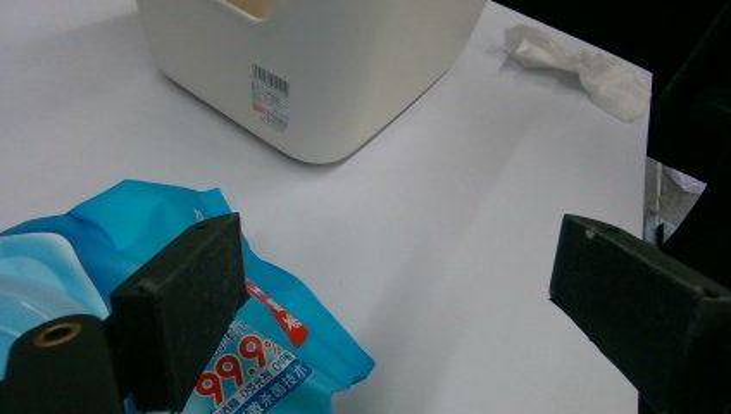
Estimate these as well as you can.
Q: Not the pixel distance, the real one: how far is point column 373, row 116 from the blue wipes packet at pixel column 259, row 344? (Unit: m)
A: About 0.163 meters.
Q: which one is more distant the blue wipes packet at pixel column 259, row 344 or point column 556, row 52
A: Point column 556, row 52.
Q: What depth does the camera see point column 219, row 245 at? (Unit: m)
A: About 0.081 meters.
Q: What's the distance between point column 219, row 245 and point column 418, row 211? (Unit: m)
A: About 0.178 meters.
